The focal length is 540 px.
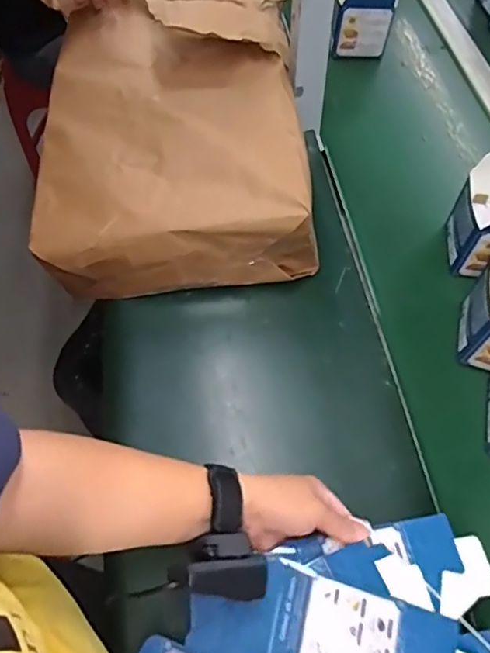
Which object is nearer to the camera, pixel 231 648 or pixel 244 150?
pixel 231 648

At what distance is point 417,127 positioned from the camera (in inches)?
29.64

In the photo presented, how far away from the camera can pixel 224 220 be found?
560 millimetres

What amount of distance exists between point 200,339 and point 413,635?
330 mm

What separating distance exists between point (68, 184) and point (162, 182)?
0.12 metres

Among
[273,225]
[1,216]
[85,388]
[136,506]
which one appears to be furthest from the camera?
[1,216]

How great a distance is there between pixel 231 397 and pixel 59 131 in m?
0.39

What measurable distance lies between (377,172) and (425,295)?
19.0cm

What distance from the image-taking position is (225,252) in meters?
0.59

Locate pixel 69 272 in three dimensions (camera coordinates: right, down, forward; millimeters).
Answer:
(-198, -62, 592)

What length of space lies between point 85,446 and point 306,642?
227mm

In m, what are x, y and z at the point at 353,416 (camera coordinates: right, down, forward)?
(0.111, 0.088, 0.593)

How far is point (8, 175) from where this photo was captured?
157.6 cm

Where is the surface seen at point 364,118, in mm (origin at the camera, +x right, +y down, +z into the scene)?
(177, -309, 773)

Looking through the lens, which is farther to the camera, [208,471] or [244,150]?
[244,150]

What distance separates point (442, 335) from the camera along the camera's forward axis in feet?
2.06

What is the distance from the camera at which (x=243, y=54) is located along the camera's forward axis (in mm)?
655

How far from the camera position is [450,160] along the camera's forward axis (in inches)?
28.47

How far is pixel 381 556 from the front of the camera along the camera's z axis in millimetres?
484

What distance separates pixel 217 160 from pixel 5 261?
109.2 centimetres

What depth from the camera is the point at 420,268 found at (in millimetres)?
667

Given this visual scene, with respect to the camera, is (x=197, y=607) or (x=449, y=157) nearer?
(x=197, y=607)

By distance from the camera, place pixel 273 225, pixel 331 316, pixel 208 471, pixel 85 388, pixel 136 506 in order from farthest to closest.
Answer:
pixel 85 388
pixel 331 316
pixel 273 225
pixel 208 471
pixel 136 506
